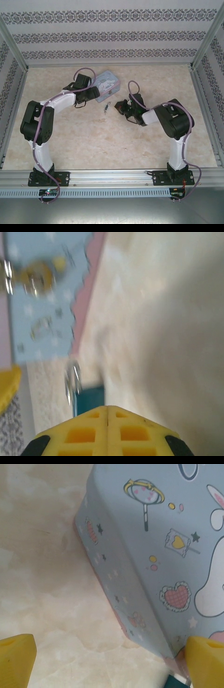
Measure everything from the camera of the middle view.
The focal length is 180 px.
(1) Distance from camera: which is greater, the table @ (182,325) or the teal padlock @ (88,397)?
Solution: the teal padlock
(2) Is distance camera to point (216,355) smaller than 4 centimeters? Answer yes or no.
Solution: no
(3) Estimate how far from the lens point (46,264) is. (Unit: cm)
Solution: 11.3 centimeters
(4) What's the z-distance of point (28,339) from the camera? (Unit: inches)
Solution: 5.7 inches
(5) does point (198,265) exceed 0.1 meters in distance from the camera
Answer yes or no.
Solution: no
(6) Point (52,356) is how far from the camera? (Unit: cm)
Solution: 17.1 centimeters
